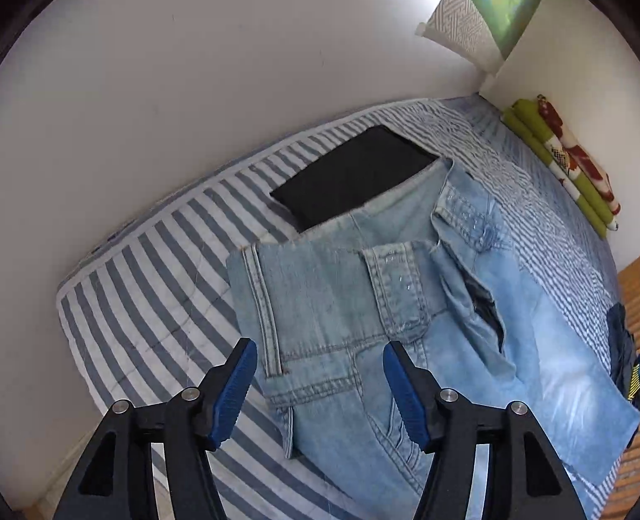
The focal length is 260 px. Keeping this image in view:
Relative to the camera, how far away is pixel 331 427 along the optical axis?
159 mm

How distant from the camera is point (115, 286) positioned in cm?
16.9

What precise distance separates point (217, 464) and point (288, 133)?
379 millimetres

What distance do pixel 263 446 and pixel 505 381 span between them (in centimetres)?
26.7

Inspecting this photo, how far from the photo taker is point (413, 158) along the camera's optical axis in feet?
1.040

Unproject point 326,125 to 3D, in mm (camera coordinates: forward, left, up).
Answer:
(359, -10, 207)

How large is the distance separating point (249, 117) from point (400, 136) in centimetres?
21.9

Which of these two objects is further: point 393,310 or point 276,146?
point 276,146

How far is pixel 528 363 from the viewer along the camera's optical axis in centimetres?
22.5

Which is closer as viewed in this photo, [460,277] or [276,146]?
[460,277]

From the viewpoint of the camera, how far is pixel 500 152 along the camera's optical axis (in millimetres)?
636

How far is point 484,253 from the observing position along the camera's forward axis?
0.875 feet

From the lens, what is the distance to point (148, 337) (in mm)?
158

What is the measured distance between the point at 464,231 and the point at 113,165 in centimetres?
37.3

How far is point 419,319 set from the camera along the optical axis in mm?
220

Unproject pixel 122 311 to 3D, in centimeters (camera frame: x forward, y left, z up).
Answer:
(16.1, 16.0, -3.9)

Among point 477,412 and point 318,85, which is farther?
point 318,85

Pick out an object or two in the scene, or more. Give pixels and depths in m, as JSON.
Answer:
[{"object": "striped sheet", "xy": [152, 283], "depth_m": 0.181}, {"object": "black flat rectangle", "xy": [352, 177], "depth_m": 0.279}]
